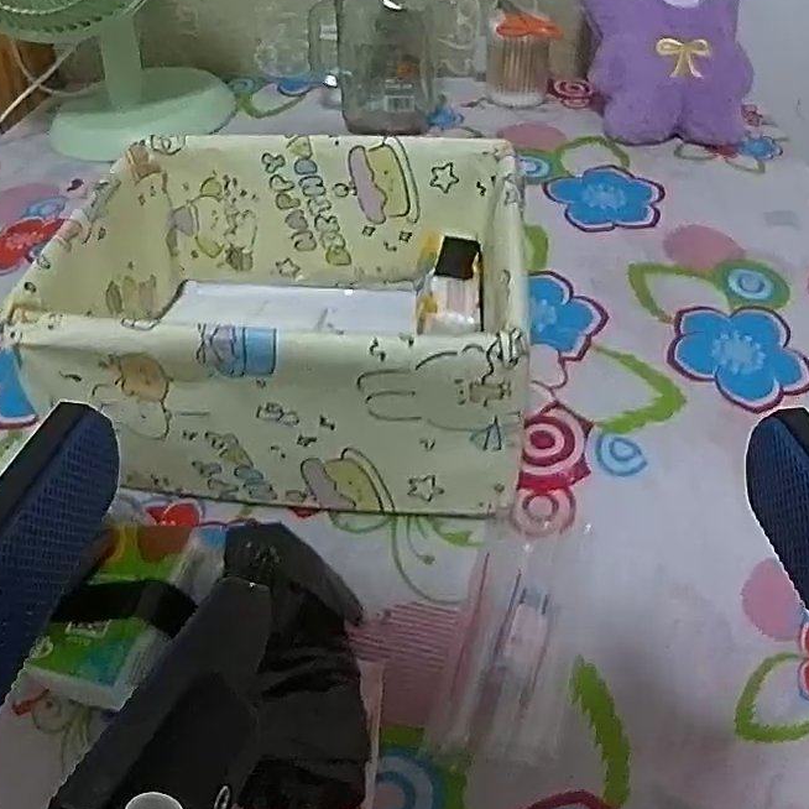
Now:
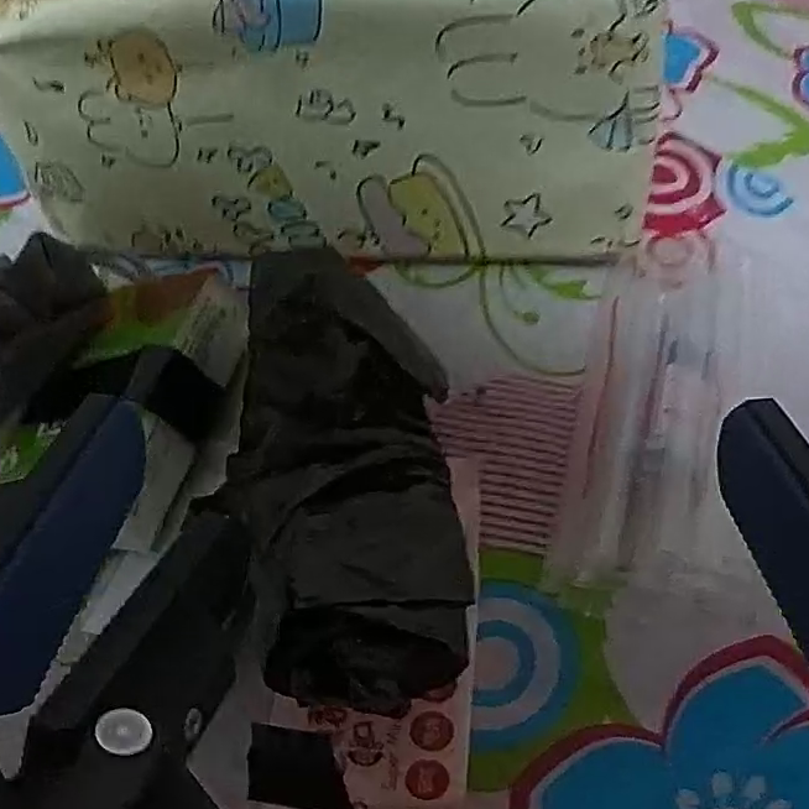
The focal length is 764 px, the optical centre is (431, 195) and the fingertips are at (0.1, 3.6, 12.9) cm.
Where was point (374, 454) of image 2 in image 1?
[307, 665]
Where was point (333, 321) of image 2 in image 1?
[283, 580]
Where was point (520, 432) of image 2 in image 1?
[413, 644]
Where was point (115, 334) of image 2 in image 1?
[122, 561]
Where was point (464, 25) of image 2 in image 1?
[377, 374]
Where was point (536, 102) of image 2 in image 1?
[430, 419]
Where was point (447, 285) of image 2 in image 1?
[367, 531]
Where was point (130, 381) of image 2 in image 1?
[139, 603]
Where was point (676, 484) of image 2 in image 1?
[512, 693]
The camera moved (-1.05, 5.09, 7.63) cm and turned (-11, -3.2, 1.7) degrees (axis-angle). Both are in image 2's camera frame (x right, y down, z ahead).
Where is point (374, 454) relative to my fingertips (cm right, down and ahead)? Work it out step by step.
In image 1: (307, 665)
Lens distortion: too large to triangulate
Estimated depth ~ 14.3 cm
Right of the camera ~ -1.1 cm
Down from the camera ~ 5.1 cm
Offset = (right, down, depth) - fingertips = (-1.1, 5.1, 14.3) - (0.1, 3.6, 12.9) = (-1.2, 1.5, 1.4) cm
Is that point where the fingertips would close? maybe
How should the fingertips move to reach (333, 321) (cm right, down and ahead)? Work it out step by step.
In image 1: (283, 580)
Lens distortion: too large to triangulate
Estimated depth ~ 15.7 cm
Right of the camera = (x - centre x) * depth / focal length = (333 - 431) * 15.7 / 764 = -2.0 cm
Down from the camera = (y - centre y) * depth / focal length = (321 - 195) * 15.7 / 764 = 2.6 cm
Offset = (right, down, depth) - fingertips = (-2.0, 2.6, 15.7) - (0.1, 3.6, 12.9) = (-2.1, -1.0, 2.8) cm
Is that point where the fingertips would close? no
